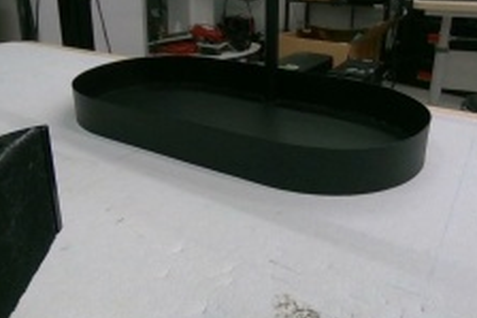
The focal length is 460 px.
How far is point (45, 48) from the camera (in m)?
0.68
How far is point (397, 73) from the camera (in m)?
2.59
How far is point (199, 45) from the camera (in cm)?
324.7
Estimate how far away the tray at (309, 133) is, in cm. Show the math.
Actual size ~ 25.3 cm
Edges: (75, 96), (424, 151)
Size in the image = sqrt((424 - 75)**2 + (151 - 96)**2) = 353 px
Depth = focal length * actual size / size in the image = 460 * 25.3 / 353 = 33.0 cm
